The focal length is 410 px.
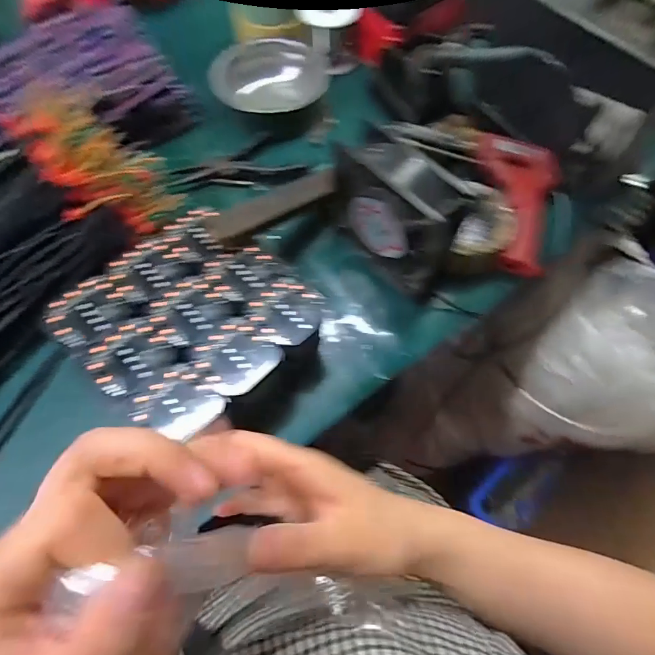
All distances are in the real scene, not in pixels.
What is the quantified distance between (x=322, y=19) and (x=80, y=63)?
279 mm

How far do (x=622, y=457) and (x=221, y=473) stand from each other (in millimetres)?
1020

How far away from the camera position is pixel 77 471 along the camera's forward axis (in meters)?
0.132

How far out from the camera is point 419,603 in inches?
9.45

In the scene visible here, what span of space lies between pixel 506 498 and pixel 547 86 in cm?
86.5

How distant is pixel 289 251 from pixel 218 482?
32.6cm

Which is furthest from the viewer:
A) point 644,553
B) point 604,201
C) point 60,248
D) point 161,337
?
point 644,553

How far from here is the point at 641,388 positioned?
50.0 centimetres

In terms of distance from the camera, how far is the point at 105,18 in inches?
18.82

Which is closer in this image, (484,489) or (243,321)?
(243,321)

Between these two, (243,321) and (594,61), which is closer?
(243,321)

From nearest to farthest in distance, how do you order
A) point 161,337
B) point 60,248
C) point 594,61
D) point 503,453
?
point 161,337, point 60,248, point 594,61, point 503,453

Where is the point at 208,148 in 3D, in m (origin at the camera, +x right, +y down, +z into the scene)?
(-0.151, -0.227, 0.520)

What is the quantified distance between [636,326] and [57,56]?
745 millimetres

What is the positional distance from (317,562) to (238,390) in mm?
138

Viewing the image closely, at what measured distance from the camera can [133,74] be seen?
0.447 meters

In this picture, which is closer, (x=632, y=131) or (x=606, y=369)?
(x=632, y=131)

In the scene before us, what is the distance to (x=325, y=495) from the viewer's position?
207 millimetres

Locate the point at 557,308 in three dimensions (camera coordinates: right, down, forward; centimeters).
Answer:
(29.1, -2.4, 51.9)

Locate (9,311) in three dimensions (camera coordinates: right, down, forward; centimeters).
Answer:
(-28.2, -1.4, 36.2)

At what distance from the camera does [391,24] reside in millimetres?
476

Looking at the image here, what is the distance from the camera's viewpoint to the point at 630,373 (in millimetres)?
488

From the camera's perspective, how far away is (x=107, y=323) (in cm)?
31.4
